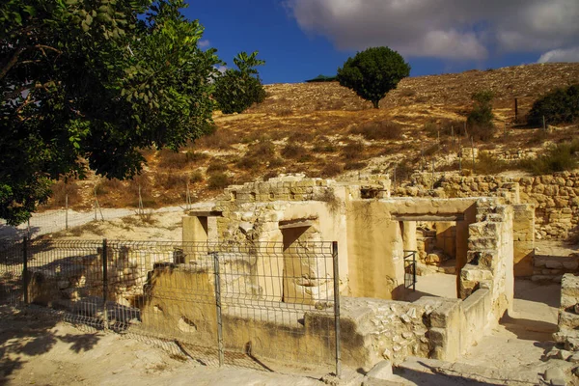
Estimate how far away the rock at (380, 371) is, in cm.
507.0
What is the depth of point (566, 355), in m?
5.93
